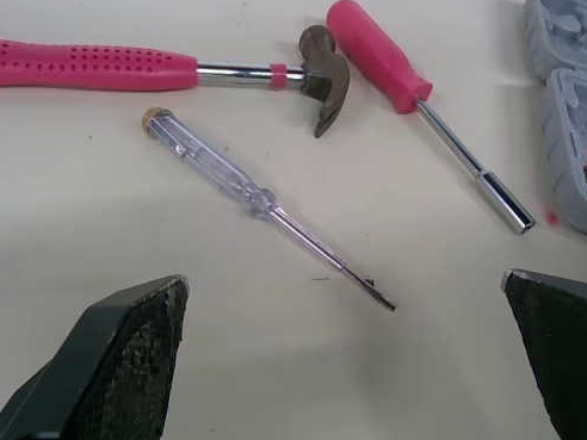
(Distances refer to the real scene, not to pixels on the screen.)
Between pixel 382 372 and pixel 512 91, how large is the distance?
0.191m

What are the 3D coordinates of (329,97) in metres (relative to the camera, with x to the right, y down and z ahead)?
(0.017, -0.054, 0.211)

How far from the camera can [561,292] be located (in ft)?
0.265

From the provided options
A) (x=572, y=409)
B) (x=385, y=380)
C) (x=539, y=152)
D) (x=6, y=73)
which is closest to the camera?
(x=572, y=409)

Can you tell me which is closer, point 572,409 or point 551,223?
point 572,409

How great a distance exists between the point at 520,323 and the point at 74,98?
17.8cm

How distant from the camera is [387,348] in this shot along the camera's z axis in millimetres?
149

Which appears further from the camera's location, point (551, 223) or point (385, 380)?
point (551, 223)

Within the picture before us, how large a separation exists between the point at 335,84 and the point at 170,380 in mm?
162

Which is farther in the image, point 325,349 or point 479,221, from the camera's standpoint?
point 479,221

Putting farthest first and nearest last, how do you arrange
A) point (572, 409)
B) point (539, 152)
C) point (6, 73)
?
point (539, 152), point (6, 73), point (572, 409)

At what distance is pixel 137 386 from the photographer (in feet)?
0.234

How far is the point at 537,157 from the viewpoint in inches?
8.93

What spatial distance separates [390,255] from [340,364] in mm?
48

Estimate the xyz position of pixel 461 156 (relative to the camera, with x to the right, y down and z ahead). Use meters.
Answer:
(0.077, -0.029, 0.212)

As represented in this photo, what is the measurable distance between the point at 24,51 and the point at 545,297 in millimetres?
202

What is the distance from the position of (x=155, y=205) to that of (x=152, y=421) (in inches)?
3.84

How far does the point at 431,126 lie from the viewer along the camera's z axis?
0.228 m

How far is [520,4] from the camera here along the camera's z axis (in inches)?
13.61

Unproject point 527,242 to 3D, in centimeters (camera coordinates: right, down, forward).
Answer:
(9.8, 1.0, 19.2)

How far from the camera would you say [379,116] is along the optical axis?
0.733 ft

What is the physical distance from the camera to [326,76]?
215mm

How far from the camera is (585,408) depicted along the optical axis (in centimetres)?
7.2
